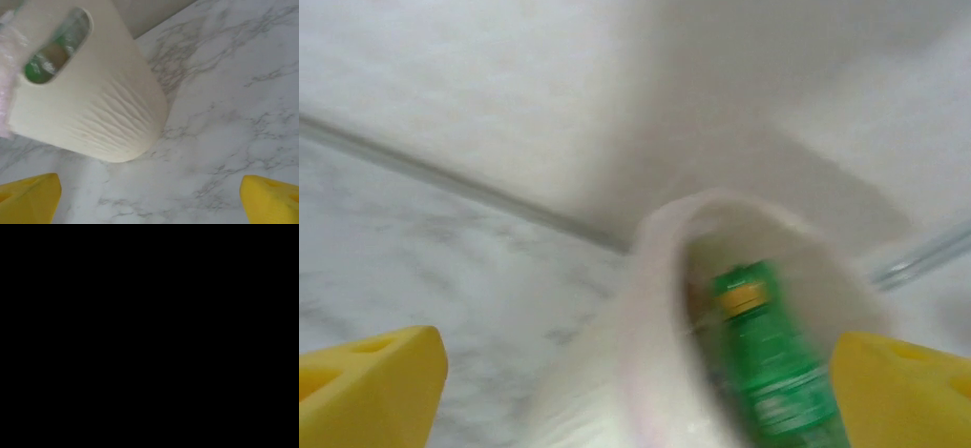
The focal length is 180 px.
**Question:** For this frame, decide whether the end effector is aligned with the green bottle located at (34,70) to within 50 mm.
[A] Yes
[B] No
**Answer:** [B] No

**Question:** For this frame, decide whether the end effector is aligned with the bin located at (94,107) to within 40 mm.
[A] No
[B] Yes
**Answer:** [A] No

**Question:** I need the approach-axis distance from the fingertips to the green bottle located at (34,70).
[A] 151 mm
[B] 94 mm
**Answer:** [B] 94 mm

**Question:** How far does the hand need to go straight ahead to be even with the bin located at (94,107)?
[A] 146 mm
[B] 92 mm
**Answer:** [A] 146 mm

